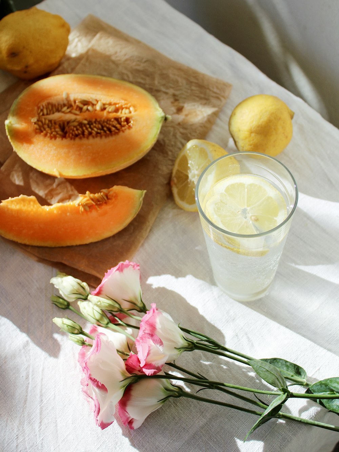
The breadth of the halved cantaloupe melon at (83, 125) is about 4.2 inches.
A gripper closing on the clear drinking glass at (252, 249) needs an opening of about 3.0 inches.
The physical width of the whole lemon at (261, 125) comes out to 2.3 inches.
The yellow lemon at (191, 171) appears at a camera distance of 24.8 inches.
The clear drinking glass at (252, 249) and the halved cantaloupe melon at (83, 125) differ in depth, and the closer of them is the clear drinking glass.
